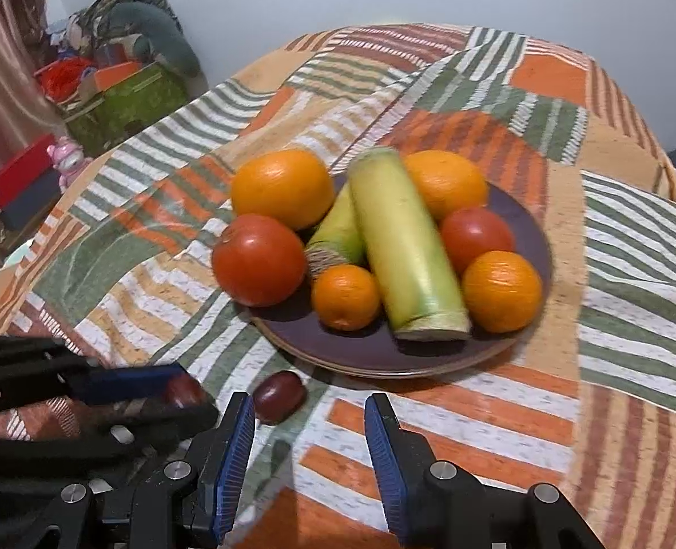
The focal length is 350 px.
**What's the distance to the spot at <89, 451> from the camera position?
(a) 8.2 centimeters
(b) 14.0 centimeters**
a

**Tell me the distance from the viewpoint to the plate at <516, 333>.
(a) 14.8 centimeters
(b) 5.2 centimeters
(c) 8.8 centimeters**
a

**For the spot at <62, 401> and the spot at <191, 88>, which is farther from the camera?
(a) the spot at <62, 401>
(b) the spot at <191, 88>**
b

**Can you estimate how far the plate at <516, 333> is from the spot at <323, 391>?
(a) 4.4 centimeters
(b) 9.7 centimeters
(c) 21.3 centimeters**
b

